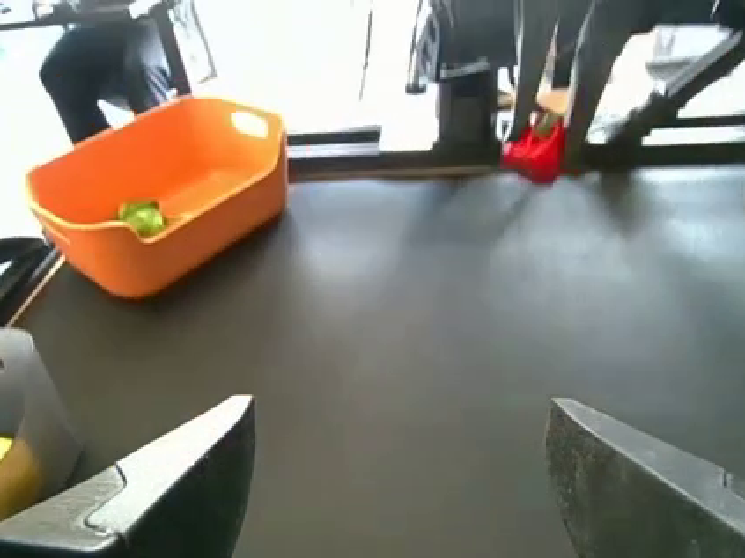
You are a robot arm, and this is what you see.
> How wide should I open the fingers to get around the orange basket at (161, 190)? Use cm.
approximately 20.3 cm
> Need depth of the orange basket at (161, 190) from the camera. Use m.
approximately 0.537 m
